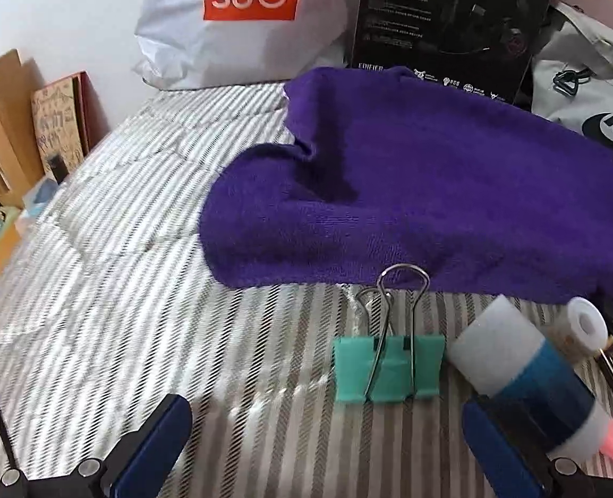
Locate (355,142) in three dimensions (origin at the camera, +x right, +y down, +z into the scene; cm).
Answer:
(3.4, -7.9, 23.0)

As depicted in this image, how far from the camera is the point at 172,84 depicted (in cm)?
31.9

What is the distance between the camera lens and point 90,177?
0.221 m

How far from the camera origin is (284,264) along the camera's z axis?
0.434 ft

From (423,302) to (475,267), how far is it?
0.030 m

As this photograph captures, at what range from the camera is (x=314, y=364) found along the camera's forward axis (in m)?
0.124

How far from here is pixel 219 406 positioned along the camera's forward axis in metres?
0.111

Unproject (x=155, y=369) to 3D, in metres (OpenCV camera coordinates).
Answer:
(-0.065, 0.048, 0.121)

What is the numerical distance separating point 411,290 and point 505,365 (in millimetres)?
60

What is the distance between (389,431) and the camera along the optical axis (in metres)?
0.105

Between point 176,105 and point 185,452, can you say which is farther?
point 176,105

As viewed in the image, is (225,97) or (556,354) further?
(225,97)

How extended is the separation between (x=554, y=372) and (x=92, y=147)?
0.783 meters

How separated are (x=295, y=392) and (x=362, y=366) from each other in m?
0.028

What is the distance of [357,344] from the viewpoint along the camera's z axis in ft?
0.367

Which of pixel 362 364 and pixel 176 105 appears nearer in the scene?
pixel 362 364

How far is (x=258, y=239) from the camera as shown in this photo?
12.4 centimetres
